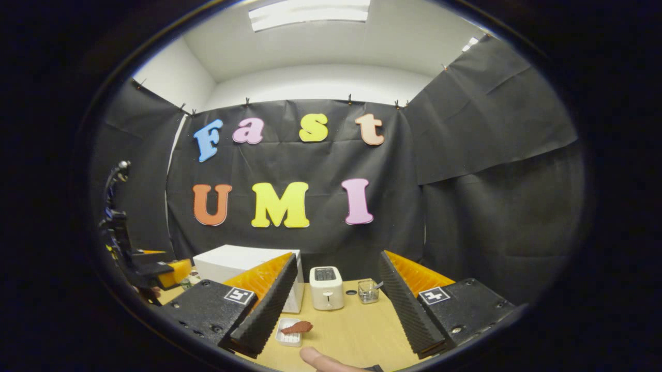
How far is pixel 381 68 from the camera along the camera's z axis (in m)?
1.54

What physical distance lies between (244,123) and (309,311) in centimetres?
134.5

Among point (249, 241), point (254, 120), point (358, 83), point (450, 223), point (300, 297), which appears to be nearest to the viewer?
point (300, 297)

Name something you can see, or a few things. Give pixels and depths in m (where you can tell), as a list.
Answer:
- white toaster [326, 289]: 0.517 m
- small white tray [290, 340]
- microwave oven [235, 264]: 0.498 m
- utensil [367, 290]: 0.577 m

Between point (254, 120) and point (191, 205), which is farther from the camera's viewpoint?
point (254, 120)

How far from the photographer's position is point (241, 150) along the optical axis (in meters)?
0.99

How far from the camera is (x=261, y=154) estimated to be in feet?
3.30

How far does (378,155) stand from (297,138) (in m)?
0.56

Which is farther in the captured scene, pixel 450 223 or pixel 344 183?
pixel 344 183

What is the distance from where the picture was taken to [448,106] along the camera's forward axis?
645mm

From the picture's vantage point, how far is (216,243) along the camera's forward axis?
823 mm

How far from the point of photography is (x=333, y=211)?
3.214ft

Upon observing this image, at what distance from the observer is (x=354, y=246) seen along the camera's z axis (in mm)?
950

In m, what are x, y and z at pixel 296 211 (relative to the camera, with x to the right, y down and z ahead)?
(-0.217, 0.146, 0.971)

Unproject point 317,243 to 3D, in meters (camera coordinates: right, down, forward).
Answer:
(-0.091, 0.363, 0.933)

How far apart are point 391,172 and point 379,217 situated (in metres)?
0.34

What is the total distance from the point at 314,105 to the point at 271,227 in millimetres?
1023

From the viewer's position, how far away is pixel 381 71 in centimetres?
152.9
